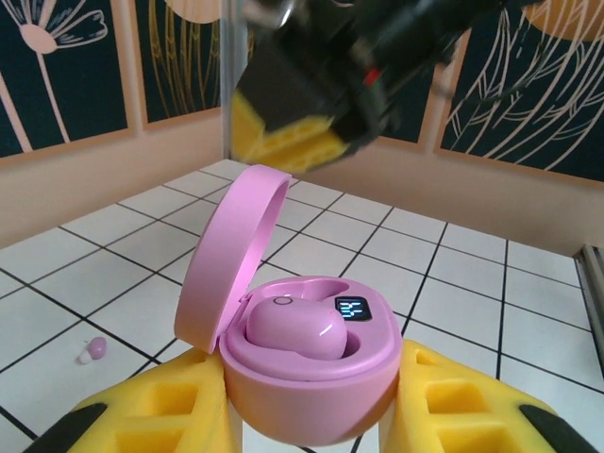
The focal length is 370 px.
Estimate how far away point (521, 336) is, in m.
0.42
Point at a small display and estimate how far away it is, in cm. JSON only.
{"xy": [353, 307], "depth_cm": 9.2}
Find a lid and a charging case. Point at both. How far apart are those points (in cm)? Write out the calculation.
Lid: at (227, 255), depth ≈ 6.4 cm
Charging case: at (298, 400), depth ≈ 6.4 cm
Difference in the image plane ≈ 2.8 cm
Depth difference = 6.4 - 6.4 = 0.0 cm
Straight-line distance = √(difference in the image plane² + depth difference²) = √(2.8² + 0.0²) = 2.8 cm
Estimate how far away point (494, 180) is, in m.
0.67
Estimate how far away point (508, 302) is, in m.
0.48
